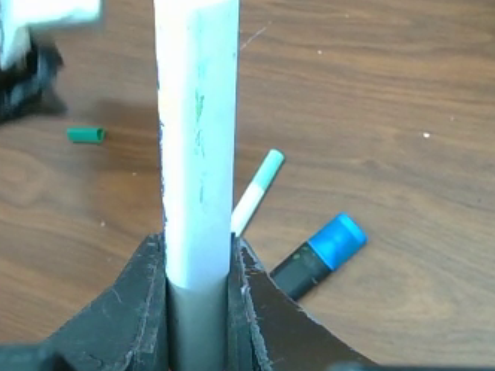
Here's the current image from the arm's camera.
(1) Is the blue cap at (336, 243)'s width under 5 centimeters?
Solution: Yes
(2) At what distance from the camera does the blue cap at (336, 243) appear? I need it in cm.
Solution: The blue cap at (336, 243) sits about 39.5 centimeters away.
